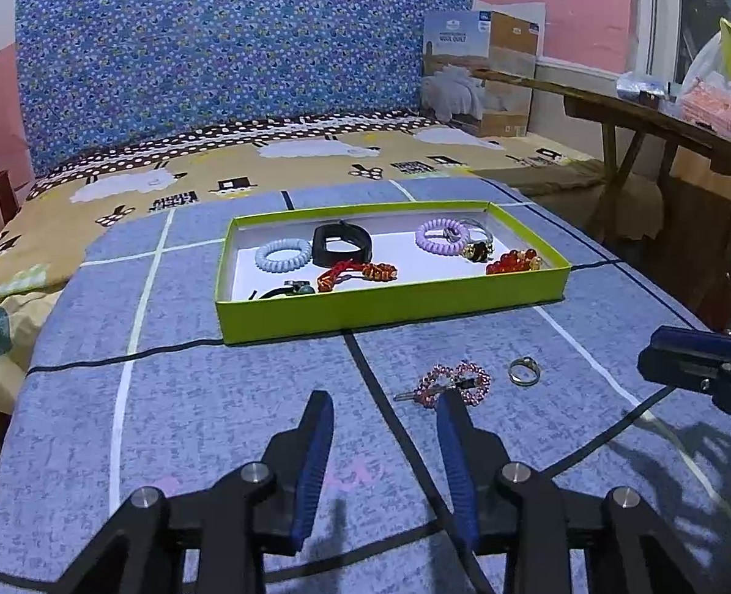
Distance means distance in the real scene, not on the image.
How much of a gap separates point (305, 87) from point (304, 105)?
0.256 feet

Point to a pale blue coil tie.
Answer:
[284, 254]

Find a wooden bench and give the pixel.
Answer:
[663,126]

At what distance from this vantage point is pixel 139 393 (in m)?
0.201

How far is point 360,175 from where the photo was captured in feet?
2.620

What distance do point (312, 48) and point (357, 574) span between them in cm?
157.1

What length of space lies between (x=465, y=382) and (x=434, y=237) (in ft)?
0.679

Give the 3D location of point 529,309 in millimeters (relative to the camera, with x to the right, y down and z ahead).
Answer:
(133, 10, 286)

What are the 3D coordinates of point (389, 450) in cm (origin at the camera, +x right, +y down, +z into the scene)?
(1.2, 7.8, 18.1)

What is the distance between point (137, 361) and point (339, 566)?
7.39 inches

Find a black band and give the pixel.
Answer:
(340,244)

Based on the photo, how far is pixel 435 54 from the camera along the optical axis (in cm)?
131.4

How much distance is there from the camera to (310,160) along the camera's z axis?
914 millimetres

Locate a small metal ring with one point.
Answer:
(523,370)

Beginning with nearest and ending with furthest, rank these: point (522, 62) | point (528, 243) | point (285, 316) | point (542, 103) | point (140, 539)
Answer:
point (140, 539), point (285, 316), point (528, 243), point (522, 62), point (542, 103)

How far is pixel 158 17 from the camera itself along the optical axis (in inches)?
35.94

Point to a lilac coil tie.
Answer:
(441, 236)

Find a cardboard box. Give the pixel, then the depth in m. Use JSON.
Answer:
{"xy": [481, 72], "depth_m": 0.641}

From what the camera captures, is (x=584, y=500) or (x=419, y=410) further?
(x=419, y=410)

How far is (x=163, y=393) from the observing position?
0.670ft

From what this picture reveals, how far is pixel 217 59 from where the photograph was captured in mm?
1115

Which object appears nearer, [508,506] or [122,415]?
[508,506]

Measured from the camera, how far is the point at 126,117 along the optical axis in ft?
3.517
